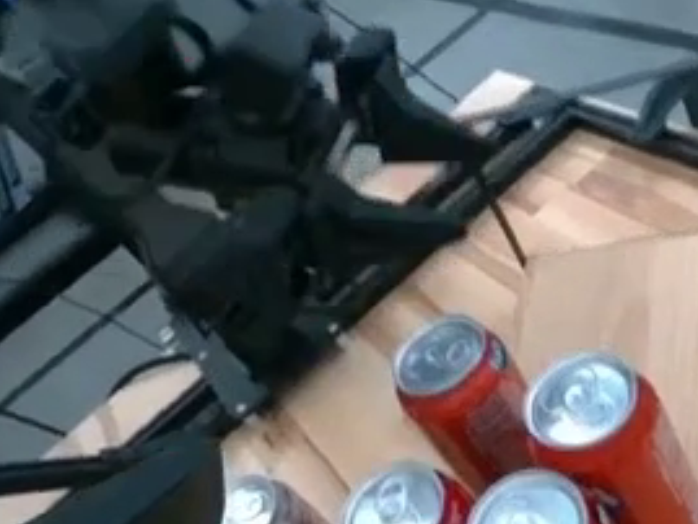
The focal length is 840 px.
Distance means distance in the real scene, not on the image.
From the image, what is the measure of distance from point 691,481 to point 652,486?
4.2cm

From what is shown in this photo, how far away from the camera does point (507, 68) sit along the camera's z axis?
269.5 centimetres

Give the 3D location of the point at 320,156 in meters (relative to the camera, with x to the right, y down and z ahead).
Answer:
(-0.014, -0.055, 0.451)

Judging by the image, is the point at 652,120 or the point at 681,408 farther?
the point at 652,120

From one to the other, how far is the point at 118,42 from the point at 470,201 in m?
0.458

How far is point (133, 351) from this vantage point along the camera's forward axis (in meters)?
2.565

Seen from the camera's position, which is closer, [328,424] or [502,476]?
[502,476]

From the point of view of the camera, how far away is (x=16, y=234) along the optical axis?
45.95 inches

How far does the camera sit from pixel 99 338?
107.35 inches

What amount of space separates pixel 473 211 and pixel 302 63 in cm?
40.6

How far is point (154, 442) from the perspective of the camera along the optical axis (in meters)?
0.769

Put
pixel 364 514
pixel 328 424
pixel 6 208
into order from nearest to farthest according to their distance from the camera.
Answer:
pixel 364 514, pixel 328 424, pixel 6 208

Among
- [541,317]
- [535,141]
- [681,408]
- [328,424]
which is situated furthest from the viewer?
[535,141]

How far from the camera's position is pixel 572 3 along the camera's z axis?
9.146 feet

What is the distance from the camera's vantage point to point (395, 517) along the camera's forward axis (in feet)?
1.247

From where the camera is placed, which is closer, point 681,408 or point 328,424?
point 681,408

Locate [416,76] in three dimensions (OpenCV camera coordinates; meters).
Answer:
(0.242, -0.636, 2.945)

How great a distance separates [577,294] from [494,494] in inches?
10.44

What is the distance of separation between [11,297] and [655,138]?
2.586 feet

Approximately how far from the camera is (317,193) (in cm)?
42.0

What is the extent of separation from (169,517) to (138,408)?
31.67 inches

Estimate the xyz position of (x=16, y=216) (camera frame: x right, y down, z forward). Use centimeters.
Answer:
(-43.7, -5.8, 116.8)

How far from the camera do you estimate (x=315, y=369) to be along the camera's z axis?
75.9 cm
